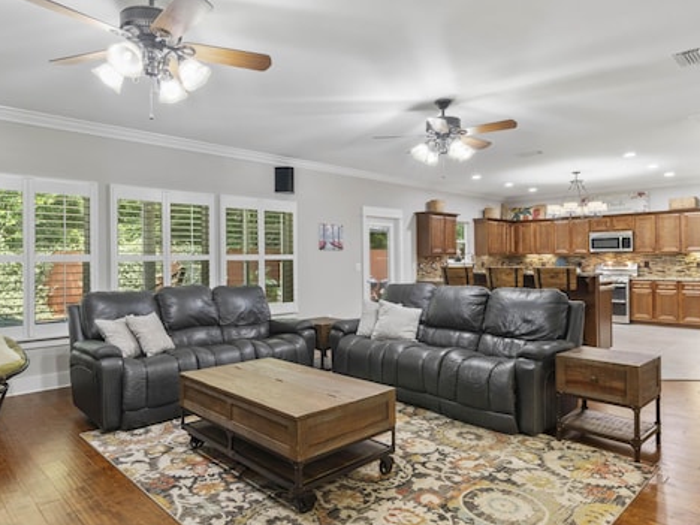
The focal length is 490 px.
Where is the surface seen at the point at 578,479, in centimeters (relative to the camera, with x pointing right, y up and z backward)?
(127, -122, -280)

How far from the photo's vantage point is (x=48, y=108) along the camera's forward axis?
4.29m

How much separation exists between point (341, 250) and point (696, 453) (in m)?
4.92

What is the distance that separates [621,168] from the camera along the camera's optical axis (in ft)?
25.7

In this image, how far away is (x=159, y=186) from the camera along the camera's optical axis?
5.34 m

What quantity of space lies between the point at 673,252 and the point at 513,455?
804cm

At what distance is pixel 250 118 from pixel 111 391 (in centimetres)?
283

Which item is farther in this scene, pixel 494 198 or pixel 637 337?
pixel 494 198

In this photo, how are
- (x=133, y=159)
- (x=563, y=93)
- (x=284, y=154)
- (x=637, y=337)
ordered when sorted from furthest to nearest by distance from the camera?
(x=637, y=337)
(x=284, y=154)
(x=133, y=159)
(x=563, y=93)

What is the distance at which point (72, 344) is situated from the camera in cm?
388

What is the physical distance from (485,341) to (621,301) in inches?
265

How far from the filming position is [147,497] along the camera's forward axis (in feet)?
8.19

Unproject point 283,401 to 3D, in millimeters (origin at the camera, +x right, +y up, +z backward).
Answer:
(-365, -755, -2604)

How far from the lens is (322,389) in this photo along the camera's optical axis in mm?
2856

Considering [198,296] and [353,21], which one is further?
[198,296]

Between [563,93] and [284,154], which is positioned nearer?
[563,93]

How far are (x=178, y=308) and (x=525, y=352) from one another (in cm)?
301

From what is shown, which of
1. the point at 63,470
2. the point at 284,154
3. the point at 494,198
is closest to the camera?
the point at 63,470

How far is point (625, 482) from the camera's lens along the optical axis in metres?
2.78

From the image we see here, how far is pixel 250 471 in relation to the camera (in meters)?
2.81

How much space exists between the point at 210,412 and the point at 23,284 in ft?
8.79

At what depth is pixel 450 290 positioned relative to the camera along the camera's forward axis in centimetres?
454

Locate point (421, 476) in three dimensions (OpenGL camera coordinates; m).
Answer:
(0.40, -1.23, -2.80)
